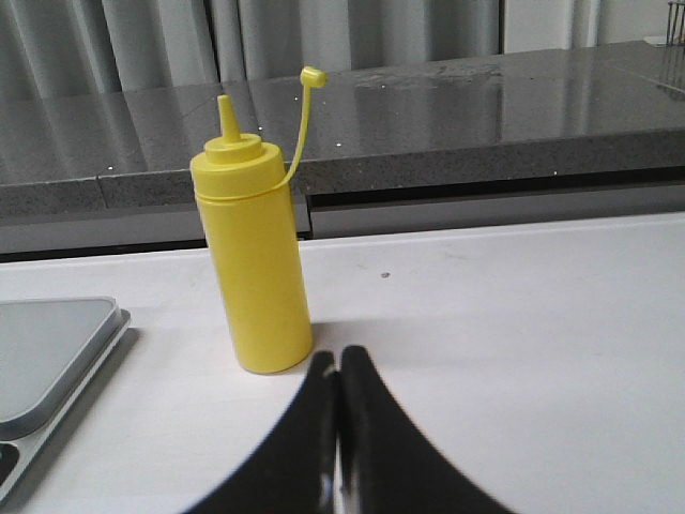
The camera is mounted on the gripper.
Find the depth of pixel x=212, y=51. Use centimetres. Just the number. 114.0
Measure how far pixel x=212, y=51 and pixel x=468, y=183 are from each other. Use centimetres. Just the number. 76.5
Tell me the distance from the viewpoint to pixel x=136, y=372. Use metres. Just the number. 0.425
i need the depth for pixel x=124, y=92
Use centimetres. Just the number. 112.2
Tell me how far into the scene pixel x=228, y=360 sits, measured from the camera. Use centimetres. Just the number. 42.7
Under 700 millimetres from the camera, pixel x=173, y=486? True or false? true
